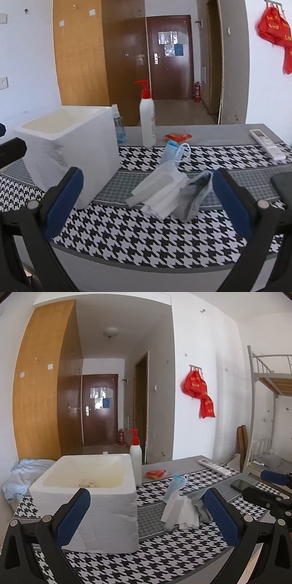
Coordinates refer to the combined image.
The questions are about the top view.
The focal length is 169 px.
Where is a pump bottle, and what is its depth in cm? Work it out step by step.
Position in the image: (147, 122)
Opposite edges: (143, 80), (151, 147)
Apparent span = √((151 − 143)² + (147 − 80)²) = 67 px
Actual span ≈ 19.9 cm
Depth = focal length × actual span / apparent span = 169 × 19.9 / 67 = 50.2 cm
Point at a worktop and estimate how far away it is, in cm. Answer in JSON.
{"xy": [147, 231], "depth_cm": 23.8}
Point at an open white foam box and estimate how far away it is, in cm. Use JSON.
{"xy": [70, 146], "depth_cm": 25.3}
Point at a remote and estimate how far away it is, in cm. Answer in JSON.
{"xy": [267, 144], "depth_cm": 40.8}
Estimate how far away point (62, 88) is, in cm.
160.9
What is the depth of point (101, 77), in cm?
150.5
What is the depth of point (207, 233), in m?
0.220
